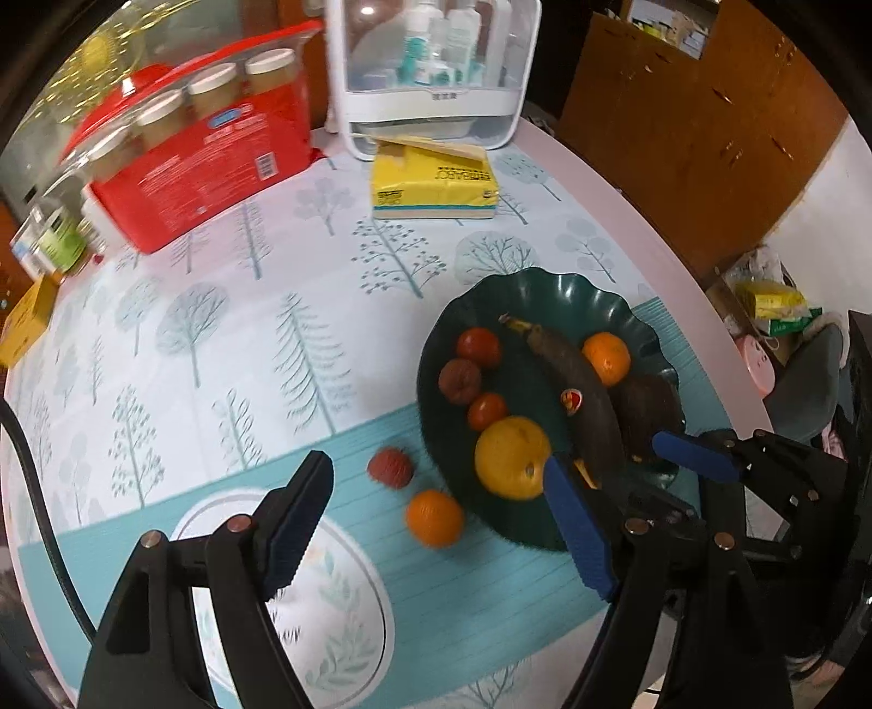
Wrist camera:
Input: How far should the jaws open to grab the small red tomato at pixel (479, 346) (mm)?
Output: Approx. 34 mm
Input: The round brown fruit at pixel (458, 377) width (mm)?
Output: Approx. 30 mm
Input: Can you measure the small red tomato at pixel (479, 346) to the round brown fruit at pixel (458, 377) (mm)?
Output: Approx. 32 mm
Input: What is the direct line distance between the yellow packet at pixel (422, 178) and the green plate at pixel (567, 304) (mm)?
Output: Approx. 188 mm
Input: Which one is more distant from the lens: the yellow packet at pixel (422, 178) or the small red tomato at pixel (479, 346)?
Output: The yellow packet
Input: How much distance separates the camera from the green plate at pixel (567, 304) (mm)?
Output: Approx. 290 mm
